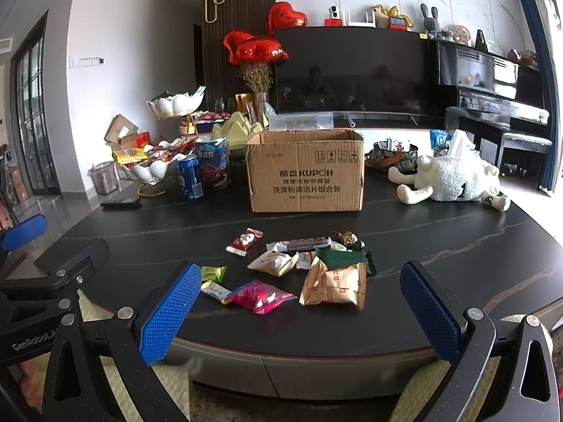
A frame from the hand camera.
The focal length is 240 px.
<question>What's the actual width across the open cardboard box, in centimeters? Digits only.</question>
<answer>23.0</answer>
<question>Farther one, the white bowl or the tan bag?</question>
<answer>white bowl</answer>
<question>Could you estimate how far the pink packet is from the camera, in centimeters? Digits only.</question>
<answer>27.2</answer>
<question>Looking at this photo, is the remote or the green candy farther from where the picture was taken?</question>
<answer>remote</answer>
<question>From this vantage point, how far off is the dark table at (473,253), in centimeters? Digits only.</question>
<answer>34.3</answer>
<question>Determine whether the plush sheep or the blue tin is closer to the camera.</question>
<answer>plush sheep</answer>
